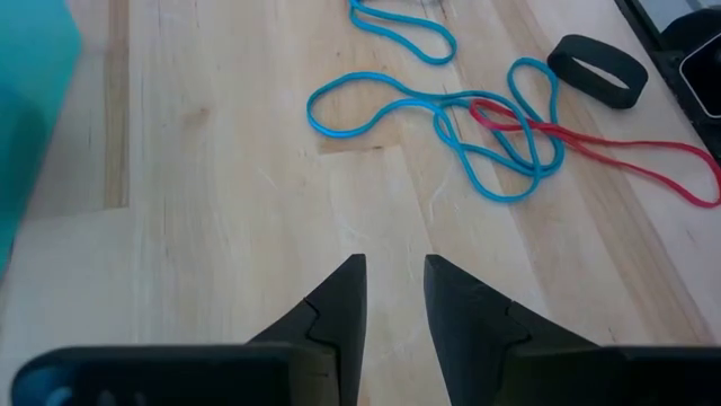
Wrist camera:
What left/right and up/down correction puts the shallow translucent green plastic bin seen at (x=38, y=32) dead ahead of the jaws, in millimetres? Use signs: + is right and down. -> (-150, -73)
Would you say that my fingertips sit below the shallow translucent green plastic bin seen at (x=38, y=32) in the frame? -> yes
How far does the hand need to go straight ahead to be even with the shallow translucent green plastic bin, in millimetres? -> 74
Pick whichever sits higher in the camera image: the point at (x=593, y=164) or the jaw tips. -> the point at (x=593, y=164)
